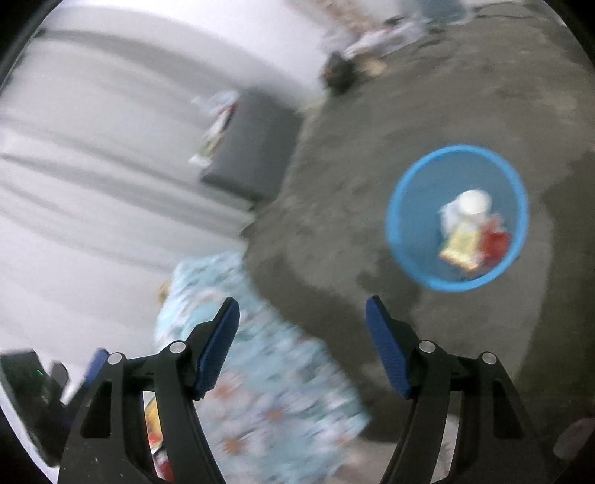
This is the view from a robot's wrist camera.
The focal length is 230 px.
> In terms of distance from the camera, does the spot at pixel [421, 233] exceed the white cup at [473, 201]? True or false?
True
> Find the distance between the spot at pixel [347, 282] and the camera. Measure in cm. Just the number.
72.8
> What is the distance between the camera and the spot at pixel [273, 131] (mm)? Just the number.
1155
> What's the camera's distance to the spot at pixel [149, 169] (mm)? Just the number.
1010
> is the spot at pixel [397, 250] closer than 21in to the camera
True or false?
True
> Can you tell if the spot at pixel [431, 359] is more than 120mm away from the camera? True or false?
False
